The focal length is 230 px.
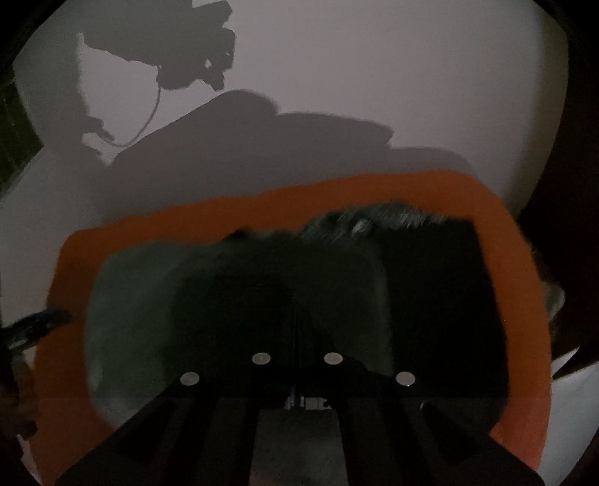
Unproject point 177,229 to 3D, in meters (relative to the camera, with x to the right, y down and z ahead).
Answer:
(-0.253, -0.045, 0.436)

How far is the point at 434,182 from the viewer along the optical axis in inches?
16.25

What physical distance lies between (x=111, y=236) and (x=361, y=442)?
697 millimetres

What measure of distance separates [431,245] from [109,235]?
73.0 centimetres

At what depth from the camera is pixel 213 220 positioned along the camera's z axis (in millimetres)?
432

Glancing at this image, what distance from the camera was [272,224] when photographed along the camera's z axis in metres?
0.40

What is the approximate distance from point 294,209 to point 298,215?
20mm

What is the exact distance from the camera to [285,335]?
0.336ft

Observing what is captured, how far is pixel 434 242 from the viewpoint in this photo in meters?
0.22

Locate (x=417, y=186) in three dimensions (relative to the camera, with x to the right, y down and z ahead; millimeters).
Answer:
(244, -132, 413)

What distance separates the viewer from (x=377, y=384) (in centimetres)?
6.8

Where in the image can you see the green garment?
[131, 318]

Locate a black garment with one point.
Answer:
(431, 299)

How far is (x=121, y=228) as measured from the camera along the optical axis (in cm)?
49.1

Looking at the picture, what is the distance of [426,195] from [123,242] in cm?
69.6

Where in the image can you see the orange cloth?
[524, 299]

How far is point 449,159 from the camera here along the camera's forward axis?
48.4cm
